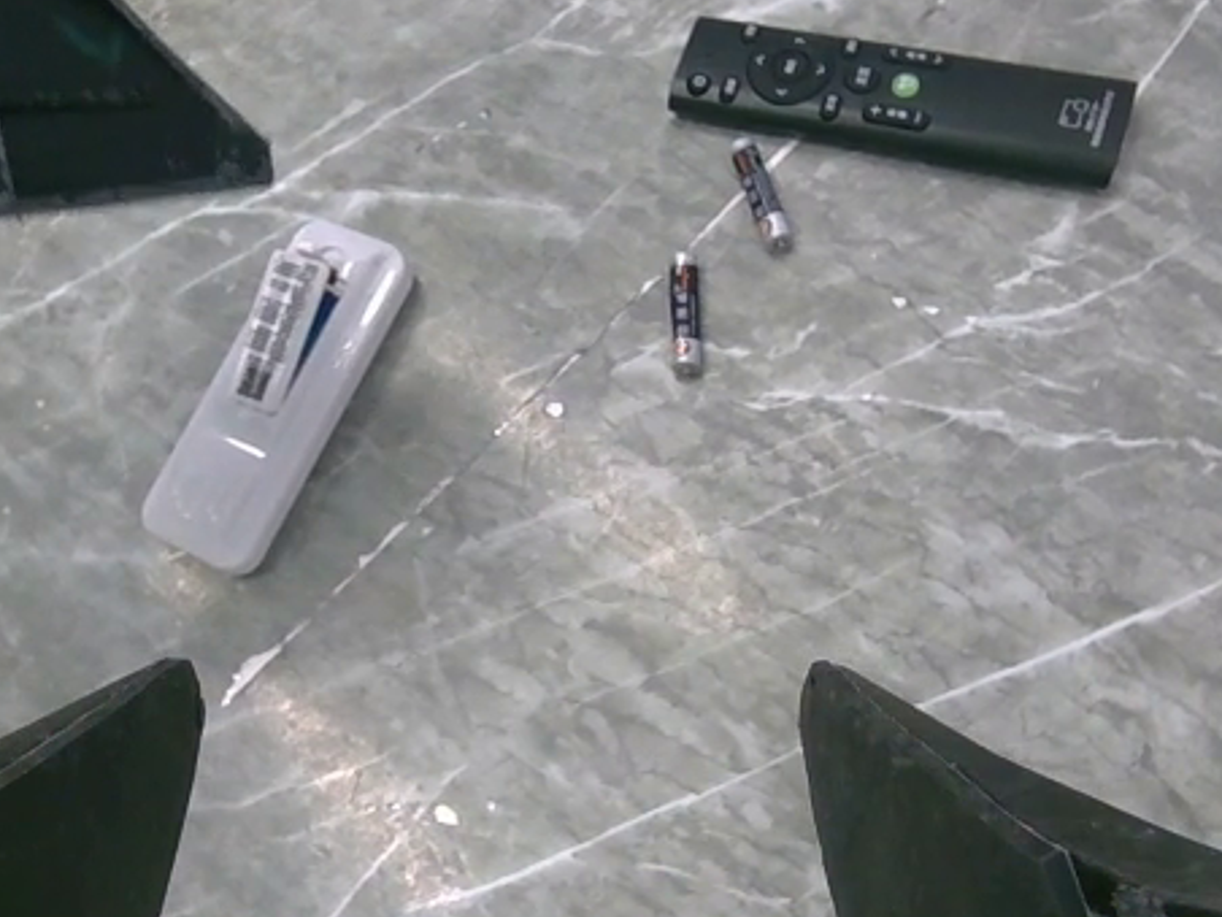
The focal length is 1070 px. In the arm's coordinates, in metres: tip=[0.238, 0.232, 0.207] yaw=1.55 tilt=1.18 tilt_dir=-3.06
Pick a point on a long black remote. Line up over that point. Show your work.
Long black remote: at (950, 109)
Spot straight below the gripper: (666, 792)
Error right in the picture ≈ 0.104 m
Error up in the picture ≈ 0.222 m
Picture right, in the arm's axes = (cos(yaw), sin(yaw)) = (cos(1.55), sin(1.55)) = (0.021, 1.000)
Picture up, in the arm's axes = (-sin(yaw), cos(yaw)) = (-1.000, 0.021)
Move = error right * picture right + error up * picture up = 0.104 * (0.021, 1.000) + 0.222 * (-1.000, 0.021) = (-0.220, 0.109) m
Target = tip + move = (0.238, 0.232) + (-0.220, 0.109) = (0.018, 0.341) m
Length of the move = sqrt((-0.220)^2 + 0.109^2) = 0.246 m
Already lined up (within 0.02 m)? 0.246 >= 0.02, so no
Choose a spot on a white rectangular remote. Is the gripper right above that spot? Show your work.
White rectangular remote: at (331, 298)
Spot straight below the gripper: (666, 792)
Error right in the picture ≈ -0.112 m
Error up in the picture ≈ 0.172 m
Picture right, in the arm's axes = (cos(yaw), sin(yaw)) = (cos(1.55), sin(1.55)) = (0.021, 1.000)
Picture up, in the arm's axes = (-sin(yaw), cos(yaw)) = (-1.000, 0.021)
Move = error right * picture right + error up * picture up = -0.112 * (0.021, 1.000) + 0.172 * (-1.000, 0.021) = (-0.174, -0.108) m
Target = tip + move = (0.238, 0.232) + (-0.174, -0.108) = (0.064, 0.124) m
Length of the move = sqrt((-0.174)^2 + (-0.108)^2) = 0.205 m
Lined up (within 0.02 m)? 0.205 >= 0.02, so no
